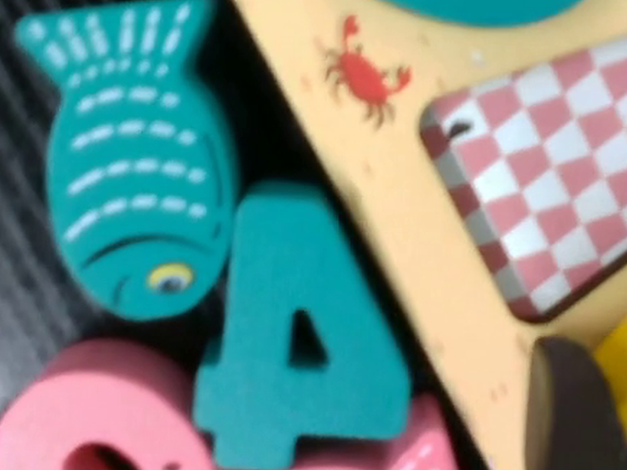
Input: Which of the image's two halves, right or left, should you print if you want the teal fish at (127,167) out of the print?
A: left B: right
Output: B
Input: Suppose the arm on whichever side of the frame is closer handles the teal fish at (127,167). Is that the right-side arm?
A: yes B: no
Output: B
